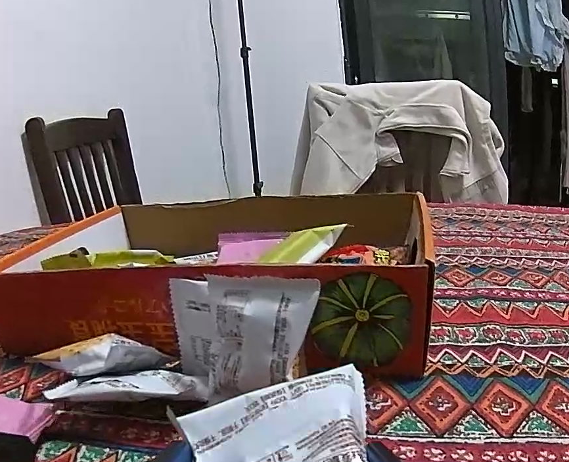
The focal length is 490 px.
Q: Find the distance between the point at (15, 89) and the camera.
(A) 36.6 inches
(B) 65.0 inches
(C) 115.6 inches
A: (A)
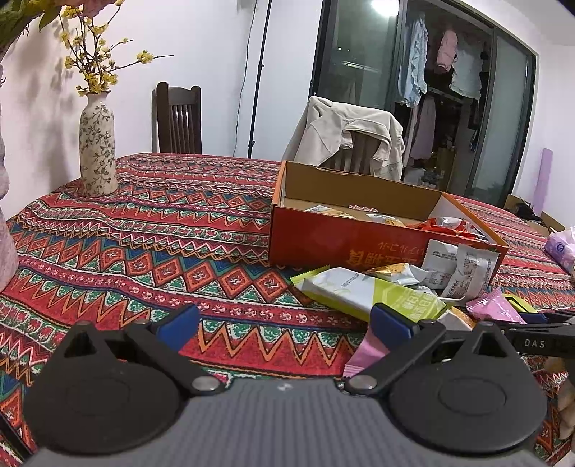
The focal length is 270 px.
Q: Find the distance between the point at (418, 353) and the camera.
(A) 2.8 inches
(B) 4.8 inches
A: (A)
